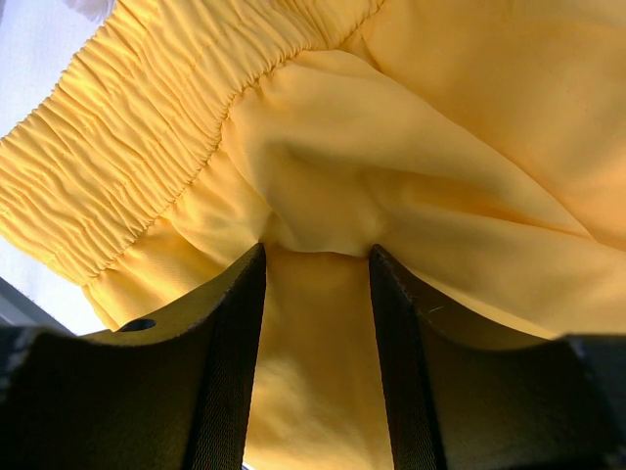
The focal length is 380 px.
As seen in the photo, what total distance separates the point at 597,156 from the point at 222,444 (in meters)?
0.15

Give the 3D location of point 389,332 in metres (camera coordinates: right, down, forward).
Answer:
(0.021, 0.032, 0.114)

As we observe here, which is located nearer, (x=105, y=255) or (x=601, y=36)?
(x=601, y=36)

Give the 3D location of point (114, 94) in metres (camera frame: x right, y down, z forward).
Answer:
(-0.085, -0.054, 0.151)

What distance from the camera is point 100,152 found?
0.15 meters

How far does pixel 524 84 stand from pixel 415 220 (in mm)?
61

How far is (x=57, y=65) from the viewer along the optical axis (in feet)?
0.57

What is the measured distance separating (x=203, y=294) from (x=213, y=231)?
5.8 centimetres

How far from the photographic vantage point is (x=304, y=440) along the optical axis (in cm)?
15.6

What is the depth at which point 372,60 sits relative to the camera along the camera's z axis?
14.3 cm

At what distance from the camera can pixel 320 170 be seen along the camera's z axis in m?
0.14

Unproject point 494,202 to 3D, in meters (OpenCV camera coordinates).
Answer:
(0.064, -0.009, 0.138)

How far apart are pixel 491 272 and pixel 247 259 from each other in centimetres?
9.0

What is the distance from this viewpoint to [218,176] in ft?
0.50

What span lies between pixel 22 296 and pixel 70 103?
0.14 meters

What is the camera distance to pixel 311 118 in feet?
0.46

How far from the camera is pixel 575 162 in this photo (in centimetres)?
13.2

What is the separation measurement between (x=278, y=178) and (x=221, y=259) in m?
0.04

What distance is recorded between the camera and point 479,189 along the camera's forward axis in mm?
137
